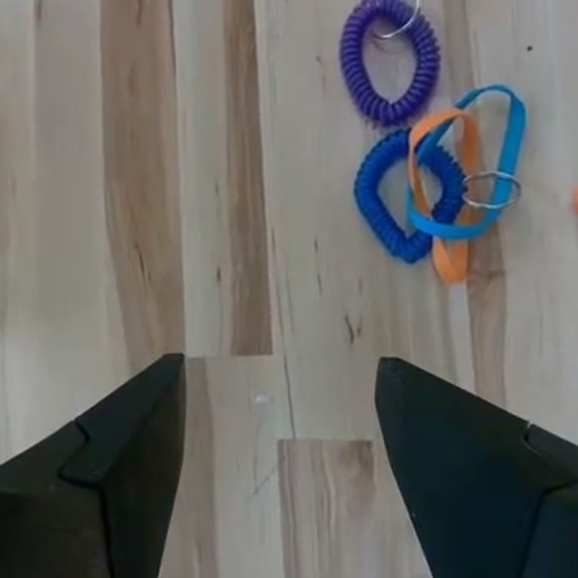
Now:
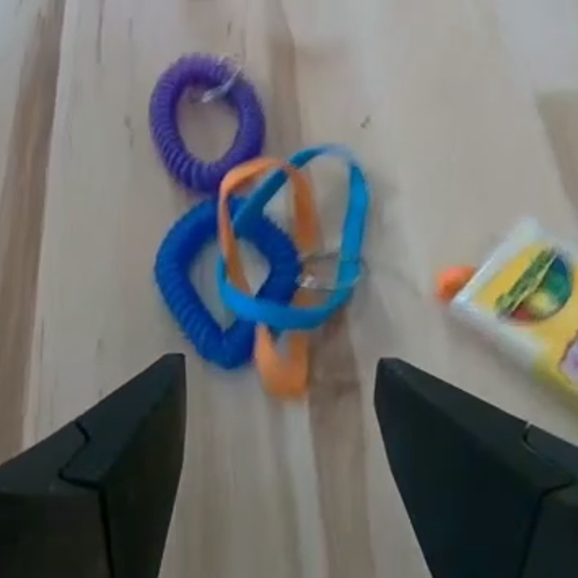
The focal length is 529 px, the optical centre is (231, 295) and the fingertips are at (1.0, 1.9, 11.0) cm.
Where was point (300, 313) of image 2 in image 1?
[463, 229]
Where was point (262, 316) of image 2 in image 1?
[436, 231]
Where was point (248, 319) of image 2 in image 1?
[426, 232]
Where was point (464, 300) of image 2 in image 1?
out of view
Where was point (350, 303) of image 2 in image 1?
[503, 217]
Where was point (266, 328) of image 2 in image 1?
[441, 239]
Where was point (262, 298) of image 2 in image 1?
[437, 218]
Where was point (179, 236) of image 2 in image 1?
[371, 166]
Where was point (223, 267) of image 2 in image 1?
[411, 197]
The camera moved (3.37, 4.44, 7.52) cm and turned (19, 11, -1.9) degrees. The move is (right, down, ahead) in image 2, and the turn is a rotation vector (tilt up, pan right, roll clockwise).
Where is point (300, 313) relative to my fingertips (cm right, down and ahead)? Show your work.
Same point in image 1: (463, 229)
Lens distortion: small
With the camera's turn undone = (463, 229) rotated by (-19, -11, 1.9) degrees = (351, 411)
Shift in y = 411 - 313 = 98 px
Pixels from centre = 411 - 295 = 116 px
Depth = (focal length · move down - pixels from centre · move ahead) / shift = (529 · 4.44 - 116 · 7.52) / 98 = (2348.76 - 872.32) / 98 = 1476.44 / 98 = 15.1 cm
Right of the camera = (x - centre x) · depth / focal length = (300 - 231) · 15.1 / 529 = 2.0 cm
Down from the camera = (y - centre y) · depth / focal length = (313 - 295) · 15.1 / 529 = 0.5 cm
Offset = (right, down, depth) - fingertips = (2.0, 0.5, 15.1) - (1.0, 1.9, 11.0) = (1.0, -1.4, 4.1) cm
If I closed now, would that point be between the fingertips? no
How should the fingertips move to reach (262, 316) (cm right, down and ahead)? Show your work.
Same point in image 1: (436, 231)
Lens distortion: small
With the camera's turn undone = (436, 231) rotated by (-19, -11, 1.9) degrees = (327, 413)
Shift in y = 413 - 316 = 97 px
Pixels from centre = 413 - 295 = 118 px
Depth = (focal length · move down - pixels from centre · move ahead) / shift = (529 · 4.44 - 118 · 7.52) / 97 = (2348.76 - 887.36) / 97 = 1461.4 / 97 = 15.1 cm
Right of the camera = (x - centre x) · depth / focal length = (262 - 231) · 15.1 / 529 = 0.9 cm
Down from the camera = (y - centre y) · depth / focal length = (316 - 295) · 15.1 / 529 = 0.6 cm
Offset = (right, down, depth) - fingertips = (0.9, 0.6, 15.1) - (1.0, 1.9, 11.0) = (-0.1, -1.3, 4.1) cm
If I closed now, would that point be between the fingertips? no
